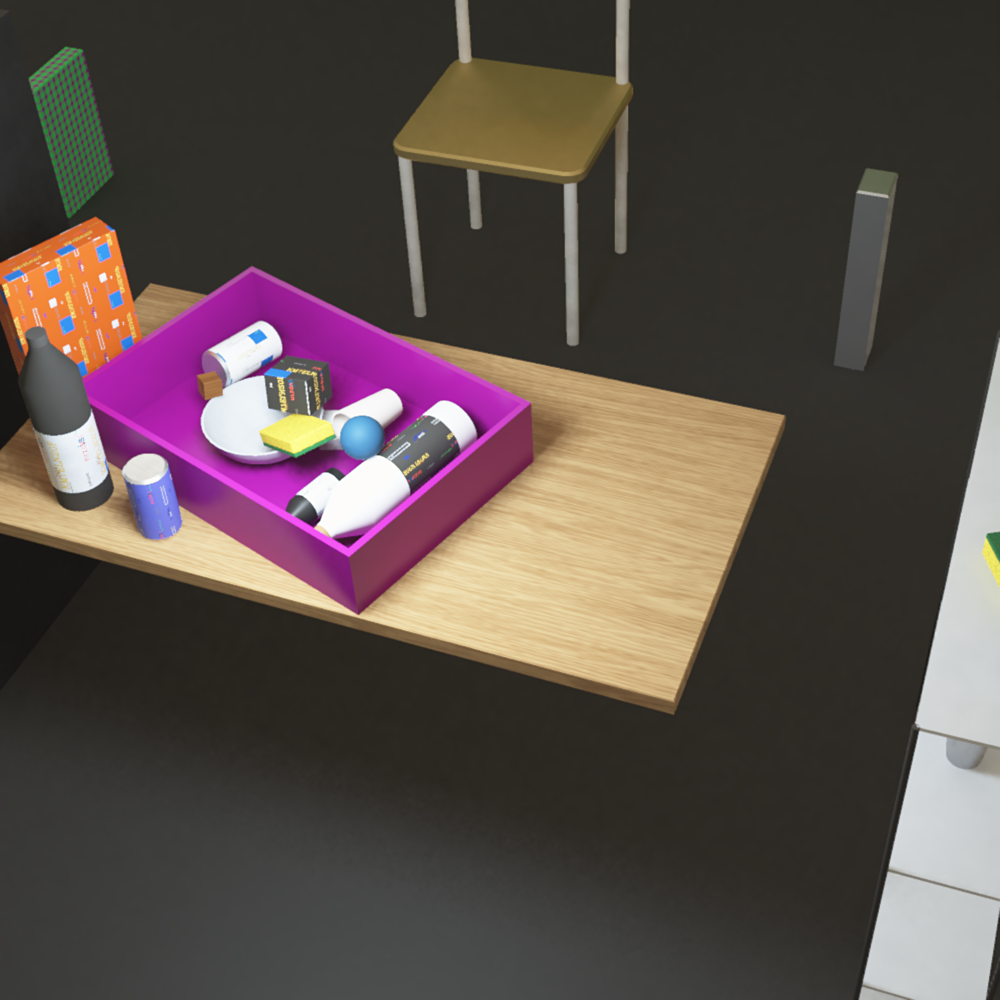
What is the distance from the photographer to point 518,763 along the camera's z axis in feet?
9.103

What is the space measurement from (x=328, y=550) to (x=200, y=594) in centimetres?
100.3

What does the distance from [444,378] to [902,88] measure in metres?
2.464

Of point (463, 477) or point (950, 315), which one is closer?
point (463, 477)

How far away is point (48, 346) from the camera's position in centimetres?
223.6

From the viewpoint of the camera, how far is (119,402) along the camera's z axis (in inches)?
99.26

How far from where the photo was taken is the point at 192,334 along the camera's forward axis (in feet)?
8.493

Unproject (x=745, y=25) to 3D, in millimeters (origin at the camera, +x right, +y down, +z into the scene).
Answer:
(730, -1411, 4680)

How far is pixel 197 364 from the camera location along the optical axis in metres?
2.629

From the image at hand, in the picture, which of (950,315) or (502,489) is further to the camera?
(950,315)

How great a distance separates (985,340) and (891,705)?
110.8 cm

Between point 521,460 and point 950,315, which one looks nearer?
point 521,460

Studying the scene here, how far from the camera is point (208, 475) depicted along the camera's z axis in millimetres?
2283

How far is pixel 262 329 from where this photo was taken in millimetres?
2548

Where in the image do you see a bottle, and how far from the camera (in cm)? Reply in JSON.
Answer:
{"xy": [397, 471], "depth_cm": 232.1}

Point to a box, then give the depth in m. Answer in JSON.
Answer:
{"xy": [298, 385], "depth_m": 2.387}

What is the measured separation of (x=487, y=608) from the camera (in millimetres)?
2227

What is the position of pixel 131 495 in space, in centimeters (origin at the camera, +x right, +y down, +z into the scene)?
(-53.8, -0.7, 229.9)

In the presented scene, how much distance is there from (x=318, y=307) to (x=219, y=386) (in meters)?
0.217
